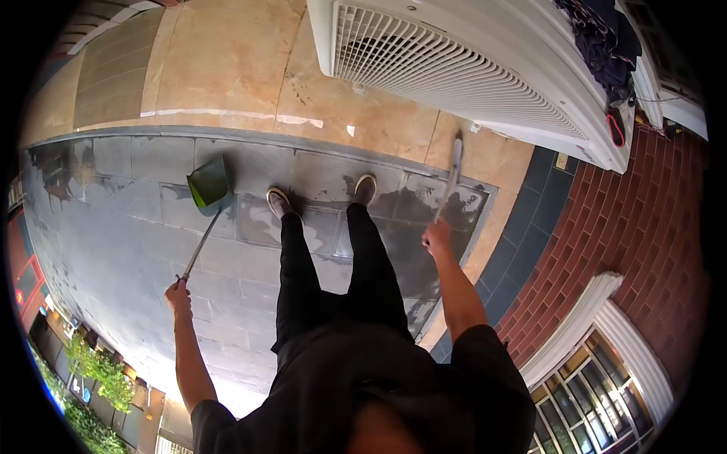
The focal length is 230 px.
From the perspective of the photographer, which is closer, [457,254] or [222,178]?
[222,178]

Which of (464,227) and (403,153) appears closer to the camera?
(403,153)

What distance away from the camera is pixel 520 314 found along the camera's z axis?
115.0cm

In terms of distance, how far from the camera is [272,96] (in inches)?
35.93

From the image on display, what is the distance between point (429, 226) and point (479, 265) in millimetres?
1125

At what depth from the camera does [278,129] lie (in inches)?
39.42

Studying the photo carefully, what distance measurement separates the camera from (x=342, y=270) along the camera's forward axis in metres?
1.43

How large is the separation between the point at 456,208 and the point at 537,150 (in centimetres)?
75.8

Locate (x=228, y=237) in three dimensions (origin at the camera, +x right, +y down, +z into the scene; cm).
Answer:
(-80.0, 8.5, 119.3)

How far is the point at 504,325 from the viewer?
4.084ft

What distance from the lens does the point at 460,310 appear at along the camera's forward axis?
44.3 cm

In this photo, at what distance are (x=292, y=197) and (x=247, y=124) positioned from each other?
1.512 feet

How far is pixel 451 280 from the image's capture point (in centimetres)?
50.3

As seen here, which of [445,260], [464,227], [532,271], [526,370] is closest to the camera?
[445,260]

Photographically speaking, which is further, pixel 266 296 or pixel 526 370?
pixel 266 296

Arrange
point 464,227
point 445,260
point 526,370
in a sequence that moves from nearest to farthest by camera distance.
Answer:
point 445,260 → point 526,370 → point 464,227

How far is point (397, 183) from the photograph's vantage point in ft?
4.03

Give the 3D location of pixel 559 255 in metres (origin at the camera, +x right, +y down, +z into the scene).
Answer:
(1.097, 0.185, 0.955)

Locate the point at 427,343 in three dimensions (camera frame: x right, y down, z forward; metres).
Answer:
(0.554, 1.069, 1.808)

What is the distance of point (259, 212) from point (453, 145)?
3.588 feet

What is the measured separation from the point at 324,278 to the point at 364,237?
701 mm

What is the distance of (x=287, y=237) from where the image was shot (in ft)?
3.44

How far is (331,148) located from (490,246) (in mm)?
1224
